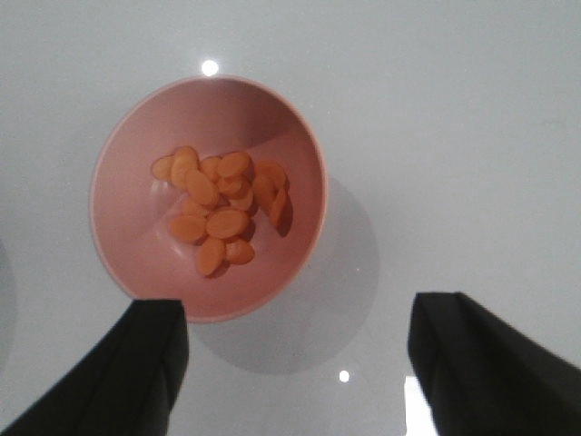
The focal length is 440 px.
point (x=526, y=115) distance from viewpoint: 27.5 cm
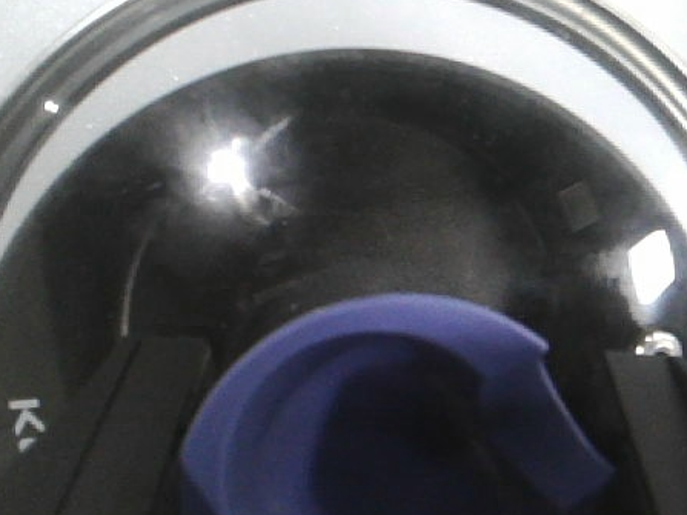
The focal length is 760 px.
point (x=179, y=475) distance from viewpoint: 9.5 cm
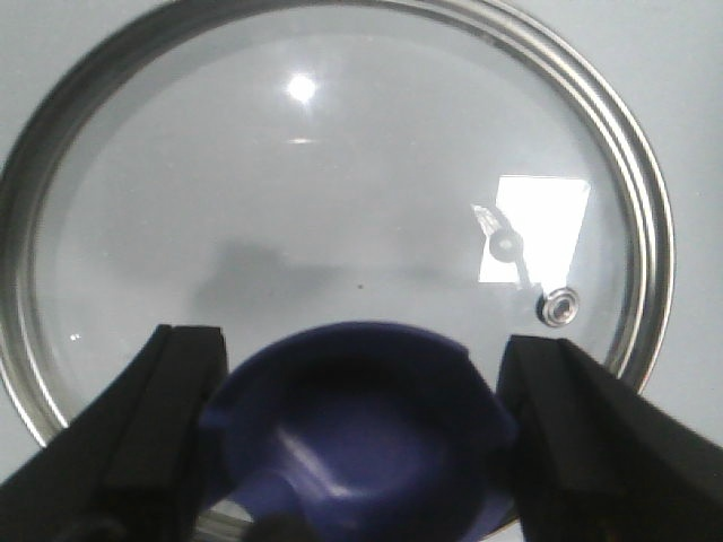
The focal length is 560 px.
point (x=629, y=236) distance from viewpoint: 15.0 cm
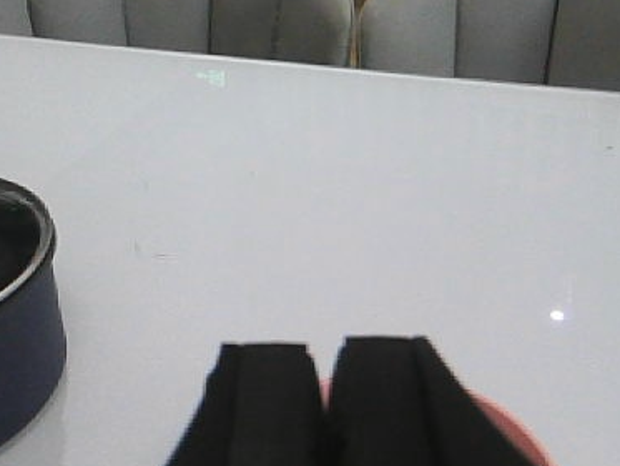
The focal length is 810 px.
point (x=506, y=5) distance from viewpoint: 101.2 cm
